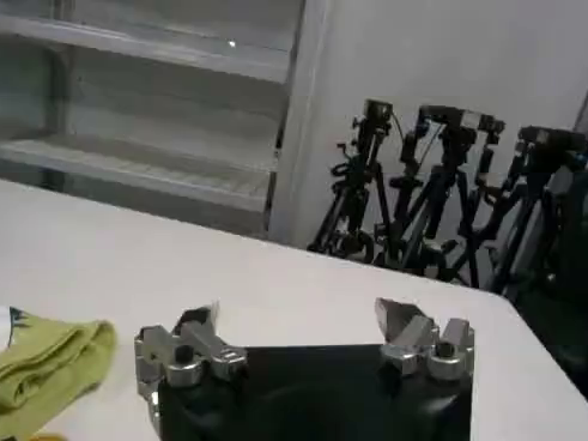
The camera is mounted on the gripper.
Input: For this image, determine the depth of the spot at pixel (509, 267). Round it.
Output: Around 48 inches.
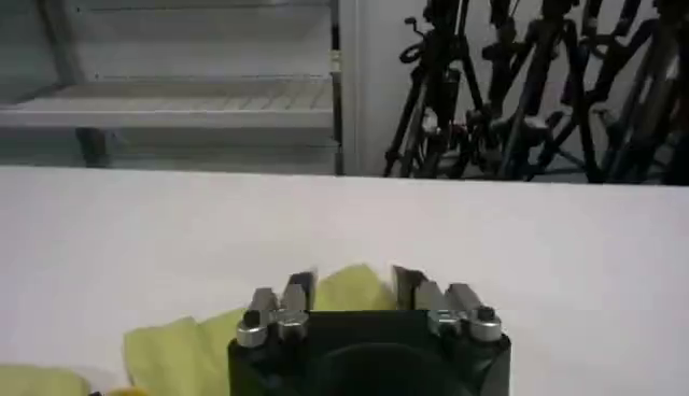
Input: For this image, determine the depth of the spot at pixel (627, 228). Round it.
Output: Around 11 inches.
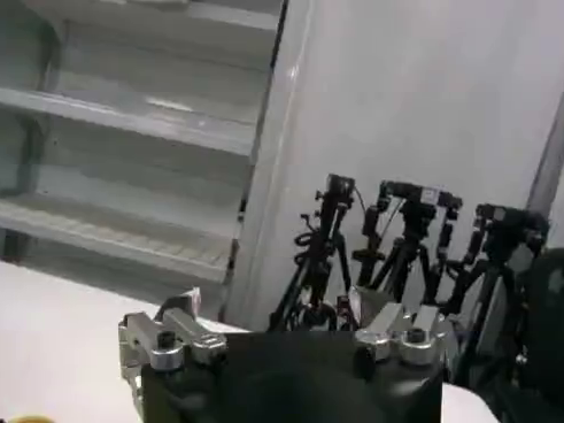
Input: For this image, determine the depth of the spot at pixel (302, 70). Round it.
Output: Around 59 inches.
